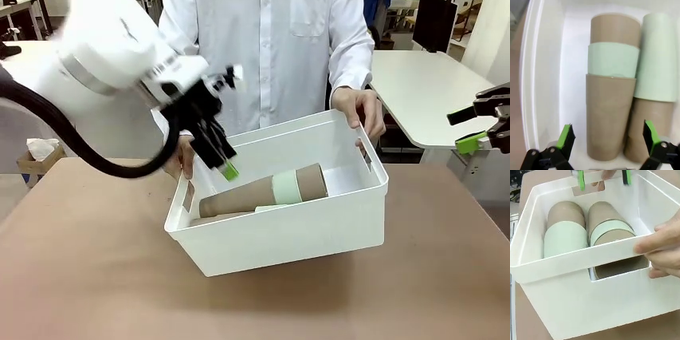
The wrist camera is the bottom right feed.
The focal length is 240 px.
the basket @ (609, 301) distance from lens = 0.317 m.
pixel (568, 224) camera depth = 0.436 m.
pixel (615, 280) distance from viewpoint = 0.294 m.
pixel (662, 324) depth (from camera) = 0.478 m.
